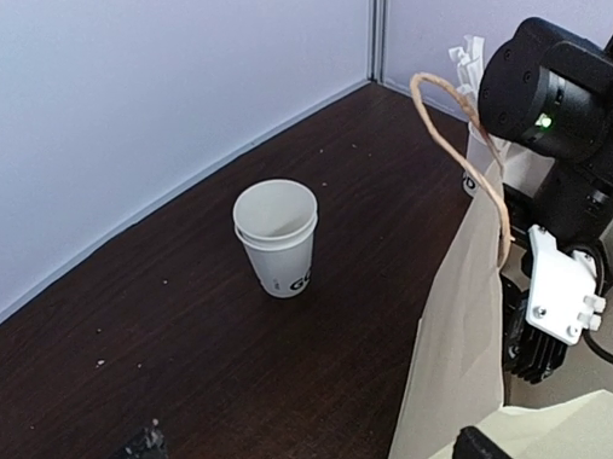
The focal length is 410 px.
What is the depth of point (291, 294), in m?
0.494
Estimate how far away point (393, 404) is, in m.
0.401
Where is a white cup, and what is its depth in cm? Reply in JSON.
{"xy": [275, 211], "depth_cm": 45.5}
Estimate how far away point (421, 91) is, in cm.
81.7
